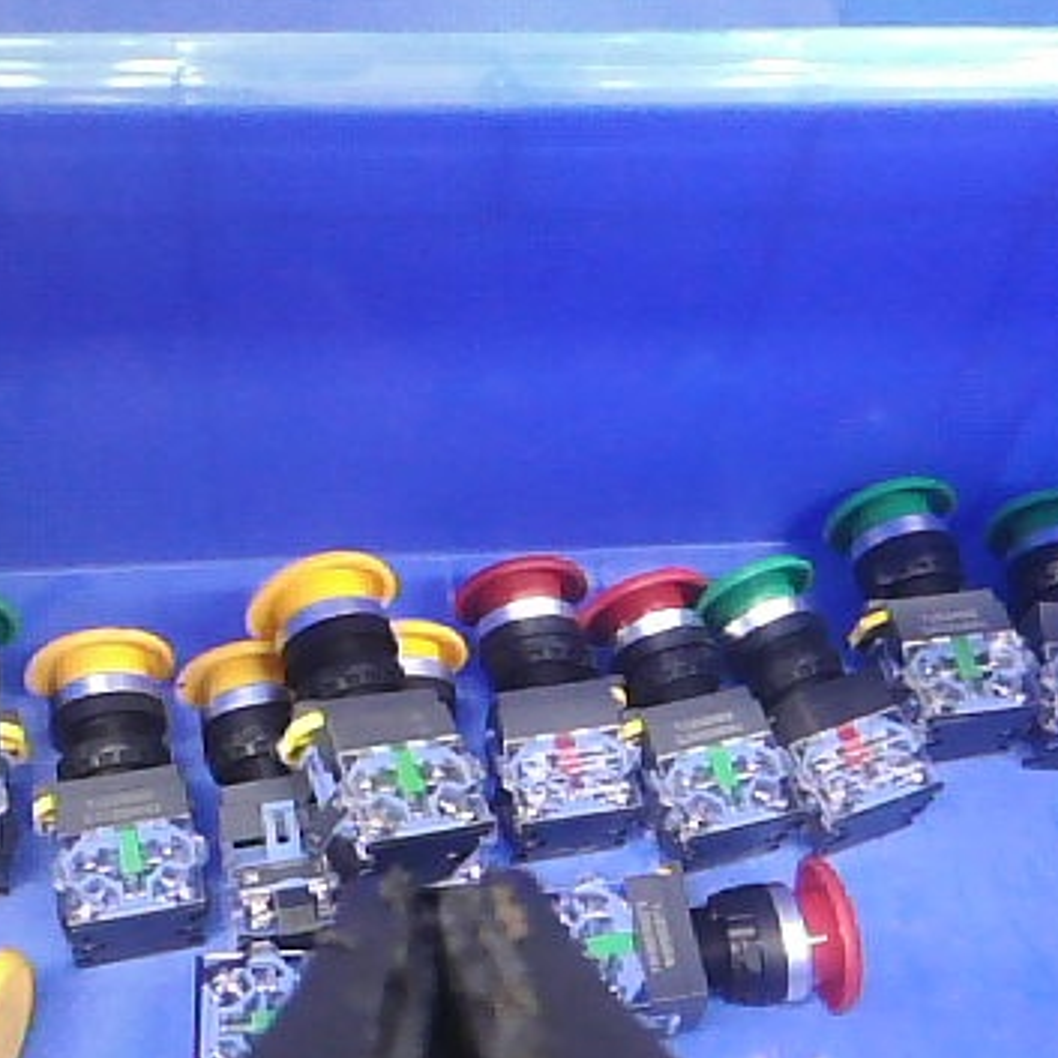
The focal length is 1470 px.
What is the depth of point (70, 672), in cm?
37.3
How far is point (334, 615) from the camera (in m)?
0.352
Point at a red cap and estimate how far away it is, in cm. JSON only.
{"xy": [675, 585], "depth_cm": 40.0}
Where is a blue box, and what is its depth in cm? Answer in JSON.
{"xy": [94, 346], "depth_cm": 35.2}
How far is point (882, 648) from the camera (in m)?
0.410
